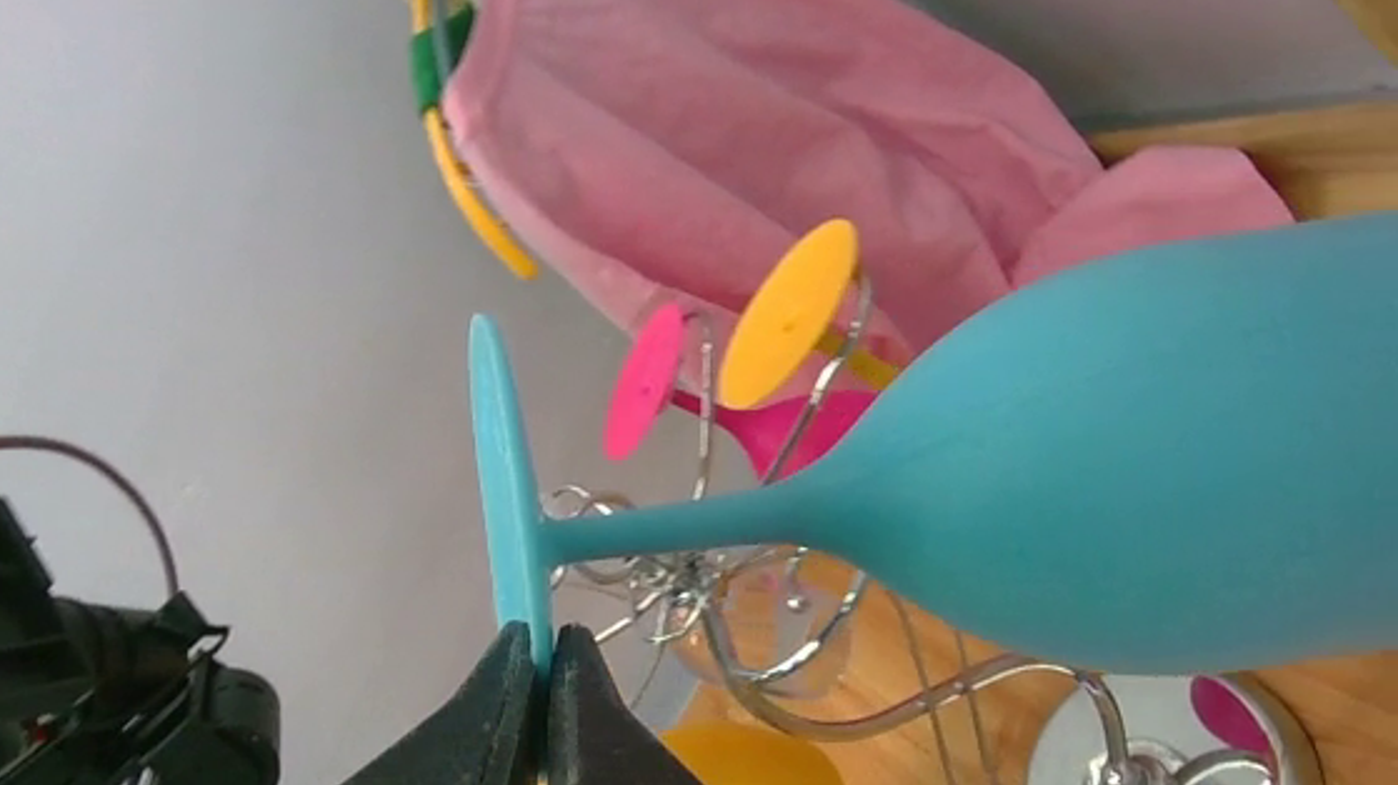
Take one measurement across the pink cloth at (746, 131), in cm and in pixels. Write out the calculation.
Physical size ≈ 46.6 cm
Edge pixels: (443, 104), (1262, 179)
Size in pixels = sqrt((1262 - 443)^2 + (179 - 104)^2) = 822 px
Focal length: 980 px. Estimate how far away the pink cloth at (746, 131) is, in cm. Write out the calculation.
Depth = focal length * physical size / size in pixels = 980 * 46.6 / 822 = 55.6 cm
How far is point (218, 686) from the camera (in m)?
0.517
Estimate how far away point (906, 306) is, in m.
0.676
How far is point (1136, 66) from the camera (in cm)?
66.5
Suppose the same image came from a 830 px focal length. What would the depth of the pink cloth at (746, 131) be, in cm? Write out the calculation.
Depth = focal length * physical size / size in pixels = 830 * 46.6 / 822 = 47.1 cm
